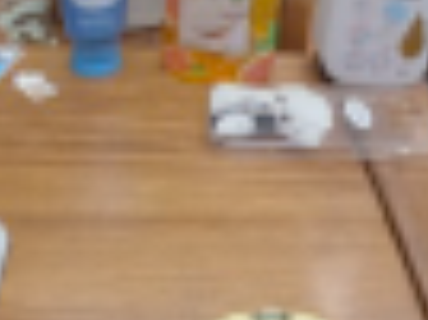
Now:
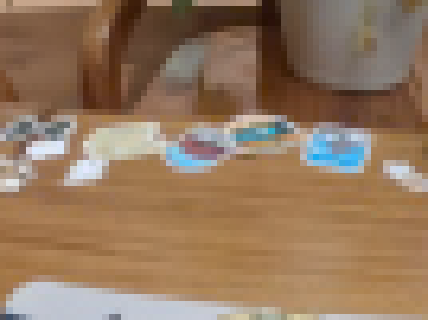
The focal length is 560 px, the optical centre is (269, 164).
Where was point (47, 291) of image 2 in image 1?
out of view
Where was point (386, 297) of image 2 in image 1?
out of view
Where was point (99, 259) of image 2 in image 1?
out of view
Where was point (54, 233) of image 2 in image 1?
out of view
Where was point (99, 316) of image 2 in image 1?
out of view
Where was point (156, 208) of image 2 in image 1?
out of view
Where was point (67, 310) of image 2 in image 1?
out of view
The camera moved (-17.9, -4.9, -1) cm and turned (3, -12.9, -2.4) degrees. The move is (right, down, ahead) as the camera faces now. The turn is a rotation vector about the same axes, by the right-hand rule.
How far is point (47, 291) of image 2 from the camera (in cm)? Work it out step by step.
Same point in image 1: out of view, so can't triangulate
Estimated depth ~ 30.0 cm
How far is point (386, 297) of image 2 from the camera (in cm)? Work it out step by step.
Same point in image 1: out of view, so can't triangulate
Estimated depth ~ 30.8 cm
